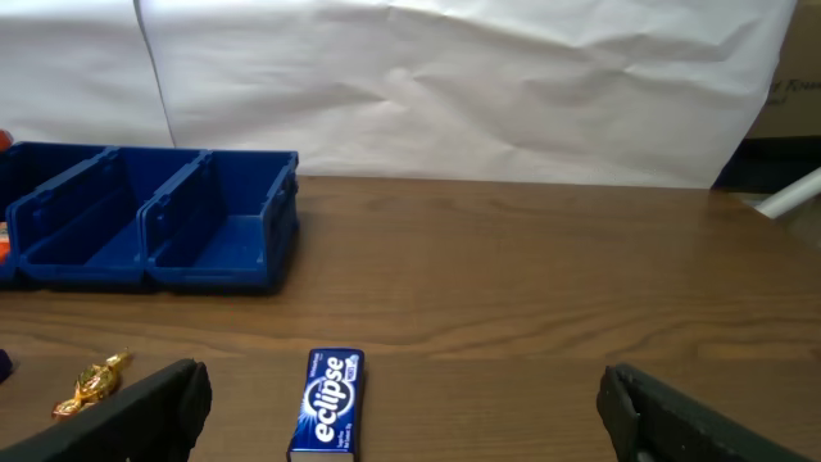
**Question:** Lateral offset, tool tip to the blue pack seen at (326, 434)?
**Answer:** Something like 48 mm to the left.

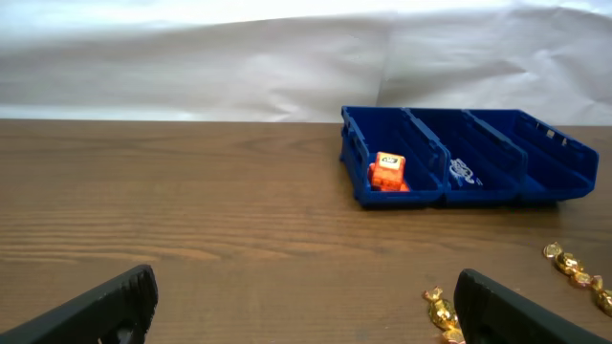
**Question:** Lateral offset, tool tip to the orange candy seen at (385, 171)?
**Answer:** Something like 90 mm to the right.

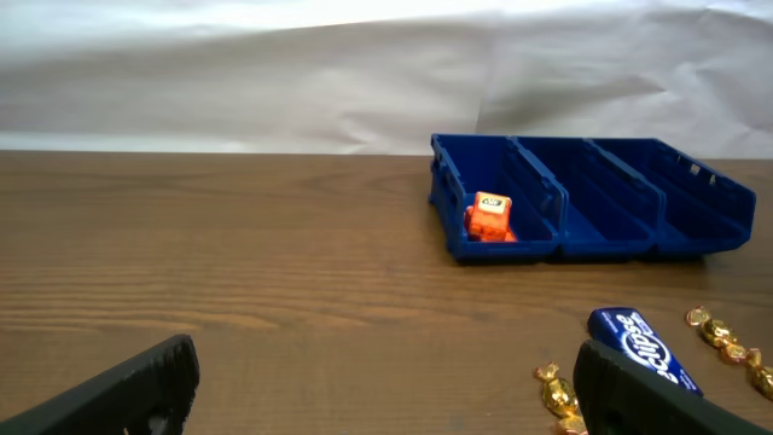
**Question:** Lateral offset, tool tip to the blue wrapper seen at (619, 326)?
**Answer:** Something like 176 mm to the right.

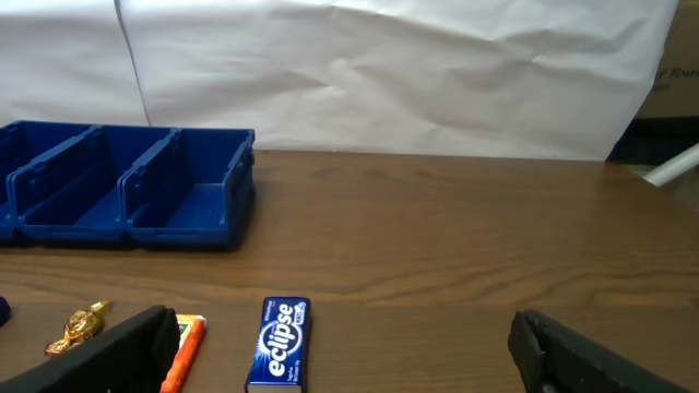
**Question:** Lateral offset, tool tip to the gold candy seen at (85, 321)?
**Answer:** Something like 206 mm to the left.

